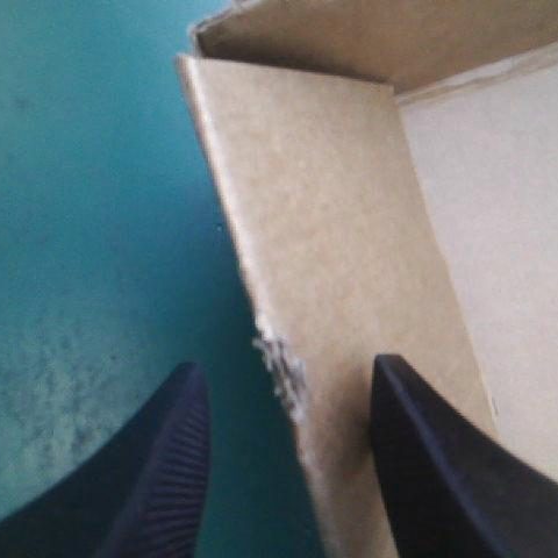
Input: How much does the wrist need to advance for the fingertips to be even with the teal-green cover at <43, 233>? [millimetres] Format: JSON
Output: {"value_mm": 112}
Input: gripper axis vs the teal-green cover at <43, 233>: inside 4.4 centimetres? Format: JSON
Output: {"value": false}
